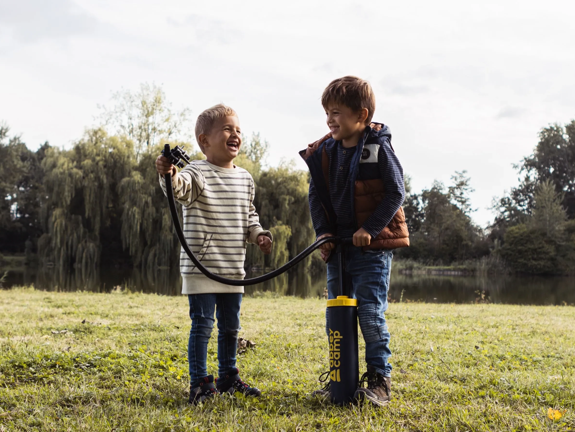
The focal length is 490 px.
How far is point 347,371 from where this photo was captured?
2479 mm

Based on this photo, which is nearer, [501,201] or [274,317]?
[274,317]

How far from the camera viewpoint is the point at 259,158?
39640 millimetres

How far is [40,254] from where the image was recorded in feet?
61.6

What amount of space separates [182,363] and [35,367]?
3.05ft

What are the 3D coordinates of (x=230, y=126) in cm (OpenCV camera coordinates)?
(-33, -51, 280)

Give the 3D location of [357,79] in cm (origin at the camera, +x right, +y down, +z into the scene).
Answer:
(37, -73, 263)

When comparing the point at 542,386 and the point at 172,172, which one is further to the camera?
the point at 542,386

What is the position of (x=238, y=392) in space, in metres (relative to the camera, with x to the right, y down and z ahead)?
(-0.26, 0.94, 2.63)

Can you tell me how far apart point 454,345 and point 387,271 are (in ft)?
6.49

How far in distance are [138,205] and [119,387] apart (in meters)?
15.9

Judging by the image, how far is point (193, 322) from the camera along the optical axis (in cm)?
266

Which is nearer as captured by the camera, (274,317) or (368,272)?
(368,272)

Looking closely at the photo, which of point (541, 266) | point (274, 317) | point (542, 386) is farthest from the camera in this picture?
point (541, 266)

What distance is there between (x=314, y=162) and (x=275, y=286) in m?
12.1

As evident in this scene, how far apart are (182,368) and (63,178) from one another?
16.9 metres

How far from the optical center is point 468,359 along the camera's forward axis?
11.8ft

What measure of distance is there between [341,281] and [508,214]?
4172 cm

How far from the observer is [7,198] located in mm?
34569

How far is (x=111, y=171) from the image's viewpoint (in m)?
19.1

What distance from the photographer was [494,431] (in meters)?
2.17

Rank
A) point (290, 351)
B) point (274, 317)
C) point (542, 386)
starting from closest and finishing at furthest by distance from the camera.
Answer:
1. point (542, 386)
2. point (290, 351)
3. point (274, 317)

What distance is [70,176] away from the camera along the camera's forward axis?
18.2 m
